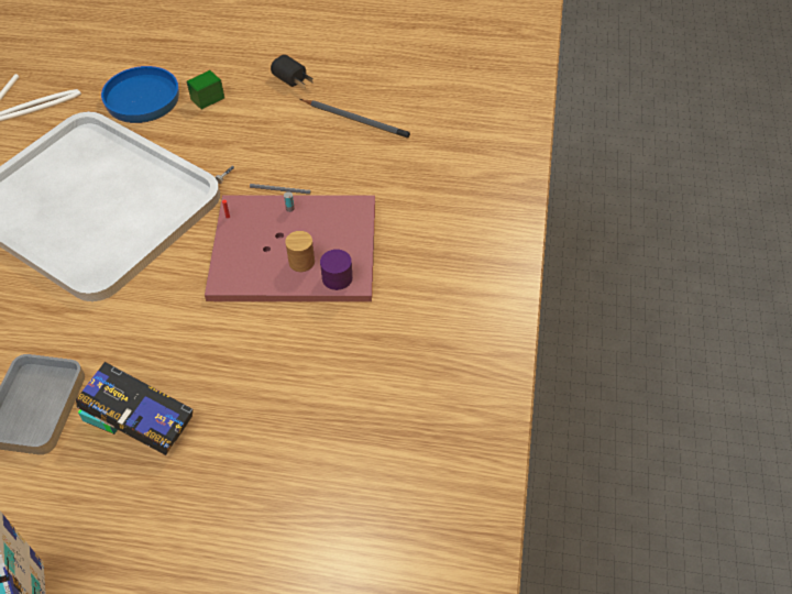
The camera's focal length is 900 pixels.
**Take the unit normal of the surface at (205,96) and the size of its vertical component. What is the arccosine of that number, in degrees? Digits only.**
89

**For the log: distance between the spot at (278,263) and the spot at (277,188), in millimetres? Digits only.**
107

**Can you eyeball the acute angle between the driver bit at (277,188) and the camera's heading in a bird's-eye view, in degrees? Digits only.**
80

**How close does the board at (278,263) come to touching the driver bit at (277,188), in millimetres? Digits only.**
9

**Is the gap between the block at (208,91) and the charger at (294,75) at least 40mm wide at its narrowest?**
Yes

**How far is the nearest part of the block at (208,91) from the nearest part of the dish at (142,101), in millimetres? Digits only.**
13

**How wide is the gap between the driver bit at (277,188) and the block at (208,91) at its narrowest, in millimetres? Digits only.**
137

